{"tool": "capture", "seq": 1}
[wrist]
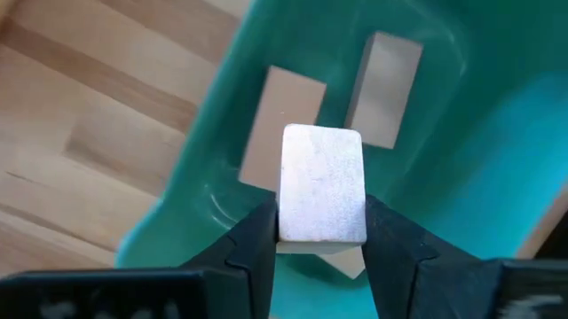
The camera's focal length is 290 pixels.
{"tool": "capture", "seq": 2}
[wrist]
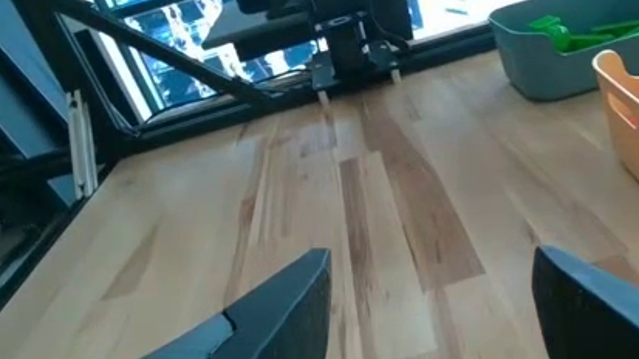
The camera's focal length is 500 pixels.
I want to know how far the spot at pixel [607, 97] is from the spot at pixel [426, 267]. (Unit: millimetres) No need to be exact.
188 millimetres

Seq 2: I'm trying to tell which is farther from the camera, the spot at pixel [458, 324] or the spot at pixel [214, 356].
the spot at pixel [458, 324]

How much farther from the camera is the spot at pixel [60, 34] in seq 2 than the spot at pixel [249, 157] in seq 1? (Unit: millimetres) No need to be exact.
542 millimetres

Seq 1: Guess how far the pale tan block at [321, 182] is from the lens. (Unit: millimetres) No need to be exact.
100 millimetres

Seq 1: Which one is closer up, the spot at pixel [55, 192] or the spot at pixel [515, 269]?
the spot at pixel [515, 269]

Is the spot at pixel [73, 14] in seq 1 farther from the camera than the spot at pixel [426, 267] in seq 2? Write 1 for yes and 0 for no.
0

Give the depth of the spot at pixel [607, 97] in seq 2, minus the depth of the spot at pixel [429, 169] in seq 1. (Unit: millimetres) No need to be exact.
175 millimetres

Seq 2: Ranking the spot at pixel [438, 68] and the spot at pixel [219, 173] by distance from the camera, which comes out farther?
the spot at pixel [438, 68]

